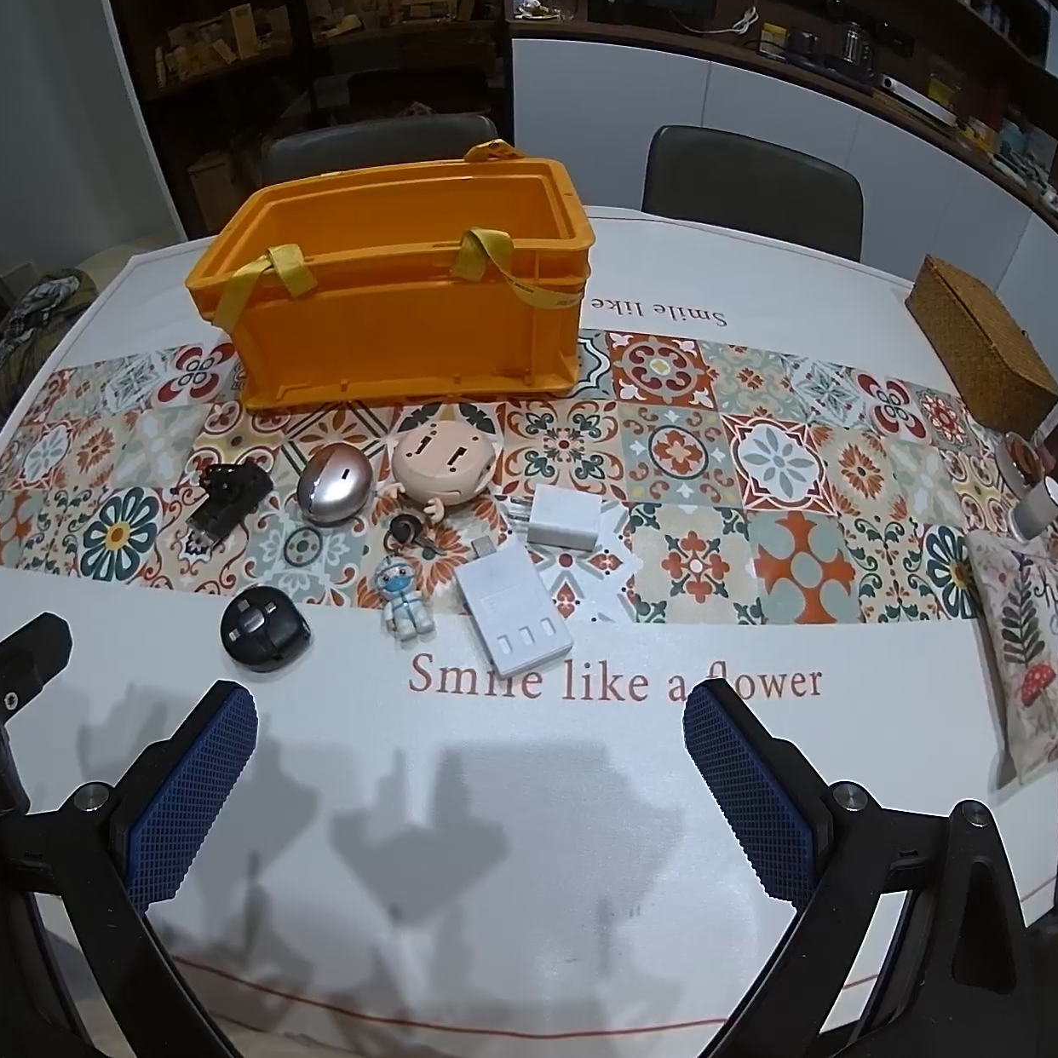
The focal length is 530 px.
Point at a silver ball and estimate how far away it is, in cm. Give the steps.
Pixel: (336, 482)
Edges: (309, 521), (360, 450)
Apparent size = sqrt((360 - 309)^2 + (521 - 450)^2) = 87 px
Physical size: about 6.2 cm
Distance from the camera = focal length * physical size / apparent size = 530 * 6.2 / 87 = 37.8 cm
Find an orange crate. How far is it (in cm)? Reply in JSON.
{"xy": [411, 342], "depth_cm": 38.2}
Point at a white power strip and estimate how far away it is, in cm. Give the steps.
Pixel: (514, 611)
Edges: (484, 556), (539, 666)
Apparent size = sqrt((539 - 484)^2 + (666 - 556)^2) = 123 px
Physical size: about 7.7 cm
Distance from the camera = focal length * physical size / apparent size = 530 * 7.7 / 123 = 33.2 cm
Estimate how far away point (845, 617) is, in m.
0.309
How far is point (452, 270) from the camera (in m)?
0.310
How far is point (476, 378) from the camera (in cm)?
41.6
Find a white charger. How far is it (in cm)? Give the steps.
Pixel: (564, 518)
Edges: (529, 513), (600, 525)
Apparent size = sqrt((600 - 529)^2 + (525 - 513)^2) = 72 px
Physical size: about 4.7 cm
Distance from the camera = focal length * physical size / apparent size = 530 * 4.7 / 72 = 34.6 cm
